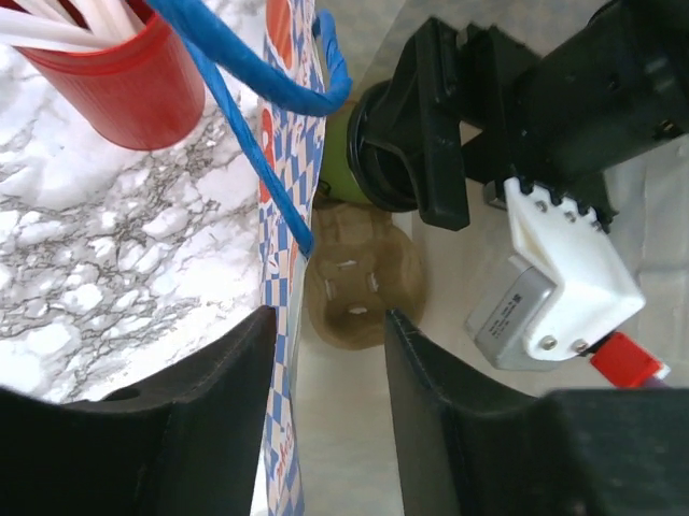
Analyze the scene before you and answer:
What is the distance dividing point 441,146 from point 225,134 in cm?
26.9

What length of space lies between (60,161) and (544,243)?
392 millimetres

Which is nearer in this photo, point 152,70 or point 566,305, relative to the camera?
point 566,305

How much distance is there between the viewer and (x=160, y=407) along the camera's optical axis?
0.06 metres

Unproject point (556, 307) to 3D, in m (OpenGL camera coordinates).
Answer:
(0.074, -0.016, -0.149)

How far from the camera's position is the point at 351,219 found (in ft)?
1.22

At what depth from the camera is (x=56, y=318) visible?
13.88 inches

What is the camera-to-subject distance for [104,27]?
0.931 ft

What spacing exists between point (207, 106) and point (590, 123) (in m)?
0.34

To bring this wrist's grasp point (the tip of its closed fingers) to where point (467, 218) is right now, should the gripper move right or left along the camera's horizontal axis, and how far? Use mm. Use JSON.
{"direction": "right", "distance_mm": 58}

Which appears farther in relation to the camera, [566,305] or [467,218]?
[467,218]

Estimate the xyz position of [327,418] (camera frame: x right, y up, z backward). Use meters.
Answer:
(-0.018, -0.144, -0.390)

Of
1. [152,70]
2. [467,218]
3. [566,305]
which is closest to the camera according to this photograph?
[566,305]

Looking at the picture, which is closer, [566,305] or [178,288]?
[566,305]

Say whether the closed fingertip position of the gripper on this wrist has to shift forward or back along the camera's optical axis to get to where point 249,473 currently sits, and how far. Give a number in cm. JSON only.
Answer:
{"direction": "back", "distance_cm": 3.9}

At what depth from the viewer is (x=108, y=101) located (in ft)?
0.93

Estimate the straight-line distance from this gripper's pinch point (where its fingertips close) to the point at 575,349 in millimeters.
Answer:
98

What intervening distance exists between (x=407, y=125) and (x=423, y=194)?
0.06 metres

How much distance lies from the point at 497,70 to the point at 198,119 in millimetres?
291

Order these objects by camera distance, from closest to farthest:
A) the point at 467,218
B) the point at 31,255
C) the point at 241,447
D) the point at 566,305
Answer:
the point at 241,447 → the point at 566,305 → the point at 467,218 → the point at 31,255

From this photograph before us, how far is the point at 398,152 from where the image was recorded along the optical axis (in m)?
0.22

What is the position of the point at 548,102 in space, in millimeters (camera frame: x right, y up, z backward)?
(81, 65, -169)

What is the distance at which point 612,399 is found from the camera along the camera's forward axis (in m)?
0.03

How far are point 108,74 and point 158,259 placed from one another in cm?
16.5

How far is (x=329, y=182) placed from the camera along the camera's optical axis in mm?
343

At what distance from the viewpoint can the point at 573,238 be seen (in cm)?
17.1

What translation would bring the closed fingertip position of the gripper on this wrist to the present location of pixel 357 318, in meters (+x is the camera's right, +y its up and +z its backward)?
(0.016, -0.031, -0.229)
